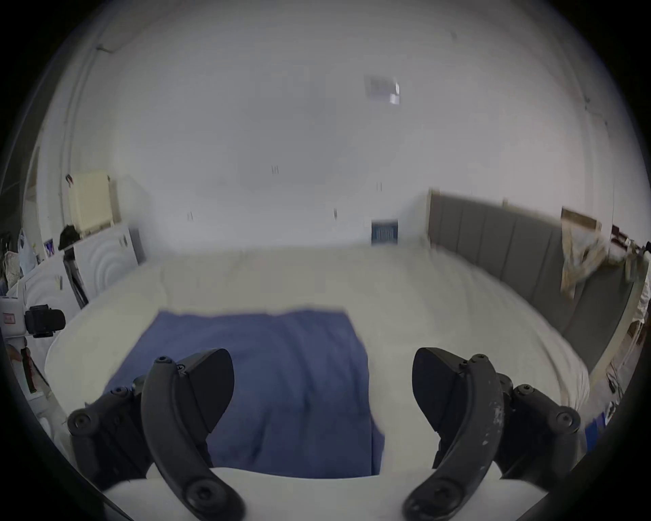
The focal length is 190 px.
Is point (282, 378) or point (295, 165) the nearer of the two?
point (282, 378)

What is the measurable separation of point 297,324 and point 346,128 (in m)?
1.05

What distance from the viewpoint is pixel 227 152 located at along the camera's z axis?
94.6 centimetres

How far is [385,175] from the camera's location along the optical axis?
104.7 centimetres

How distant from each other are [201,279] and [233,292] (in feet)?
0.81

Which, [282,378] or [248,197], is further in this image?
[248,197]

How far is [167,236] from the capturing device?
3.653ft

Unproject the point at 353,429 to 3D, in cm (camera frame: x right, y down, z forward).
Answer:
(4.7, 28.3, 24.2)

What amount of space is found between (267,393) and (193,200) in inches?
48.88

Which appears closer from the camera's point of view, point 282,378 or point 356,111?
point 282,378

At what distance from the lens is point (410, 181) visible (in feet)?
3.48

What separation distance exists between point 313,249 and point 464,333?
82.6 centimetres

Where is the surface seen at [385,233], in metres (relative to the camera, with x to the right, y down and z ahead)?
(0.379, -0.179, 1.179)

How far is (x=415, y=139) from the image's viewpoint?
955 millimetres

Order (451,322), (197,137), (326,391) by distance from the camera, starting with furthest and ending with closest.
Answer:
(197,137), (451,322), (326,391)

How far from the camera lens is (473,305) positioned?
46.7 cm

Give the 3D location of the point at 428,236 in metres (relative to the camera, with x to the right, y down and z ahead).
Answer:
(0.625, -0.148, 1.058)

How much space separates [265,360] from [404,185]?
3.793ft

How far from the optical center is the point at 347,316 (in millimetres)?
517

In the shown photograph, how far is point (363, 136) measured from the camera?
95.4 centimetres

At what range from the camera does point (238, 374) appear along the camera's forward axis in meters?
0.34

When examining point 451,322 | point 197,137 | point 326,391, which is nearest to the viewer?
point 326,391

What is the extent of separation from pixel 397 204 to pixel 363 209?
0.22 m
